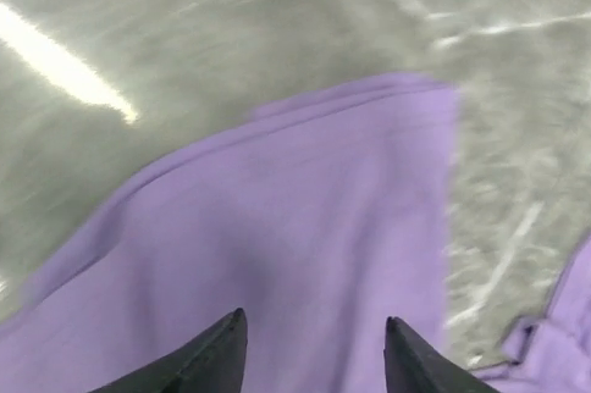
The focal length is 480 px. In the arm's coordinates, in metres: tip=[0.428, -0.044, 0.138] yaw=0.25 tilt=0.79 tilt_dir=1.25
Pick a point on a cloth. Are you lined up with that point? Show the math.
Cloth: pixel (575, 366)
Where the gripper would land if it went straight down: (213, 253)
Error right in the picture: about 0.275 m
Error up in the picture: about -0.111 m
Picture right, in the arm's axes = (cos(yaw), sin(yaw)) = (cos(0.25), sin(0.25)) = (0.969, 0.247)
Picture up, in the arm's axes = (-sin(yaw), cos(yaw)) = (-0.247, 0.969)
Move = error right * picture right + error up * picture up = 0.275 * (0.969, 0.247) + (-0.111) * (-0.247, 0.969) = (0.294, -0.040) m
New position = tip + move = (0.428, -0.044) + (0.294, -0.040) = (0.722, -0.084) m
Length of the move = sqrt(0.294^2 + (-0.040)^2) = 0.297 m
Lined up (within 0.02 m)? 0.297 >= 0.02, so no
